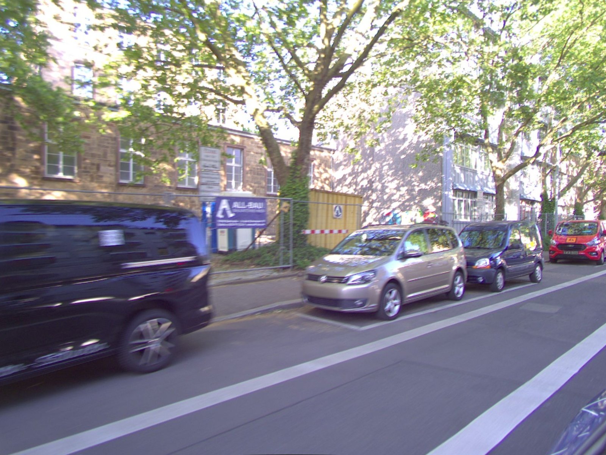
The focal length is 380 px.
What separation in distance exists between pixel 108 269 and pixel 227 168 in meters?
23.9

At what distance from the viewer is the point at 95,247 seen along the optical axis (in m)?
3.63

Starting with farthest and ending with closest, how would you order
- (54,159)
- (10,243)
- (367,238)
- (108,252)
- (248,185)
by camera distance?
(248,185), (54,159), (367,238), (108,252), (10,243)

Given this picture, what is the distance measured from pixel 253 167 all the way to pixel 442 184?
13483 millimetres

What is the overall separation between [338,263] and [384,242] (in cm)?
99

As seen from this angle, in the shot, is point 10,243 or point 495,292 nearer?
point 10,243

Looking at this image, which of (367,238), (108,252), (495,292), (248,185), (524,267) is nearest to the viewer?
(108,252)

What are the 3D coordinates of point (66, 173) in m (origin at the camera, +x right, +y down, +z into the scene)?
(-12.76, -2.84, 19.94)

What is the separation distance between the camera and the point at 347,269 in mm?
6276

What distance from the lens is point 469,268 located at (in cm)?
936

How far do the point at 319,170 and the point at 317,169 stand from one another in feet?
0.81

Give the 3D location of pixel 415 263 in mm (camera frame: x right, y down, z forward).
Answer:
(2039, 624, 6893)

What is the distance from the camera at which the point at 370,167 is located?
30718 mm

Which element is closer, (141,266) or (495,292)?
(141,266)

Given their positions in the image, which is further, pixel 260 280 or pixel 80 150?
pixel 80 150

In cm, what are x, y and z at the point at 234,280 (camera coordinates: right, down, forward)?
(-165, 122, 903)

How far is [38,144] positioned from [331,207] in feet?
50.8

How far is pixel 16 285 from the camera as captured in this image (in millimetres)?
3117

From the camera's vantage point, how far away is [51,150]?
63.8 ft

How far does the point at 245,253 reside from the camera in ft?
38.1

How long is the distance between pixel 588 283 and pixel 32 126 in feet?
78.6

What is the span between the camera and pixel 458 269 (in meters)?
8.68

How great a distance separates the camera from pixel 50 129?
16.0 metres
